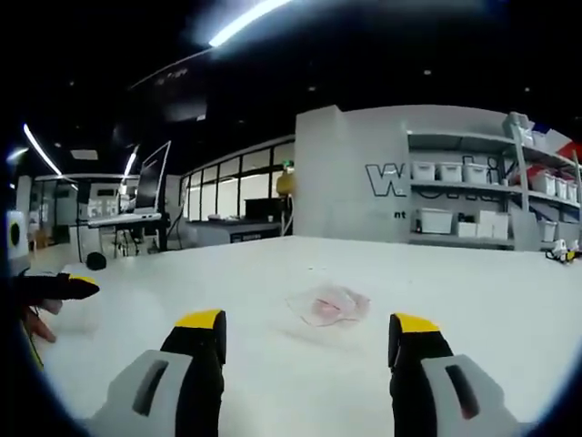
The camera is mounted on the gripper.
**Question:** What distance is point (x=280, y=319) from the camera at, in meters? Reply in plain English.
**Answer:** Seen from the camera, point (x=280, y=319) lies at a depth of 0.23 m.

**Question:** depth of point (x=420, y=292)
[meters] Reply in plain English.
**Answer:** The depth of point (x=420, y=292) is 0.29 m.

**Question:** Point (x=228, y=186): how much farther than point (x=392, y=161), in meters? Reply in plain English.
**Answer:** Point (x=228, y=186) is more remote from the camera than point (x=392, y=161) by 2.31 m.

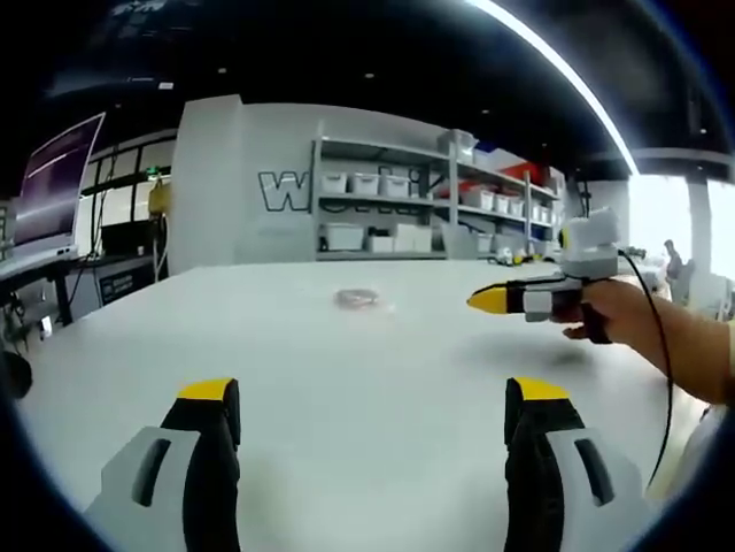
**Question:** What distance is the white table at (x=345, y=380) from the camera at, in meters? Reply in plain English.
**Answer:** Seen from the camera, the white table at (x=345, y=380) lies at a depth of 0.20 m.

**Question:** depth of point (x=233, y=161)
[meters] Reply in plain English.
**Answer:** The depth of point (x=233, y=161) is 2.18 m.

**Question:** Point (x=262, y=113): how much farther than the resealable bag at (x=364, y=300), in meters? Reply in plain English.
**Answer:** Point (x=262, y=113) is more remote from the camera than the resealable bag at (x=364, y=300) by 1.80 m.

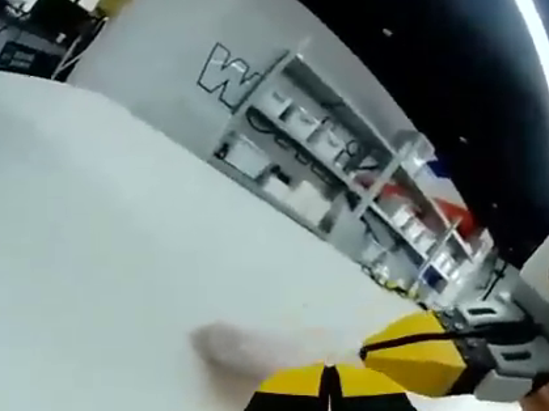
**Question:** What distance is point (x=241, y=68) from the camera at, in meters? Reply in plain English.
**Answer:** Seen from the camera, point (x=241, y=68) lies at a depth of 2.61 m.

**Question:** depth of the resealable bag at (x=248, y=348)
[meters] Reply in plain English.
**Answer:** The depth of the resealable bag at (x=248, y=348) is 0.19 m.

**Question:** Point (x=378, y=89): how much farther than point (x=151, y=92), in meters? Reply in plain English.
**Answer:** Point (x=378, y=89) is more remote from the camera than point (x=151, y=92) by 0.77 m.

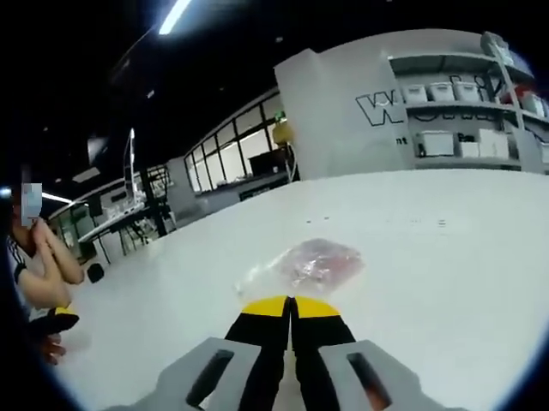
**Question:** What distance is point (x=236, y=225) from the camera at, in meters? Reply in plain English.
**Answer:** Seen from the camera, point (x=236, y=225) lies at a depth of 0.45 m.

**Question:** depth of point (x=303, y=285)
[meters] Reply in plain English.
**Answer:** The depth of point (x=303, y=285) is 0.17 m.

**Question:** Point (x=272, y=185): how much farther than point (x=310, y=324), in meters? Reply in plain English.
**Answer:** Point (x=272, y=185) is more remote from the camera than point (x=310, y=324) by 2.43 m.

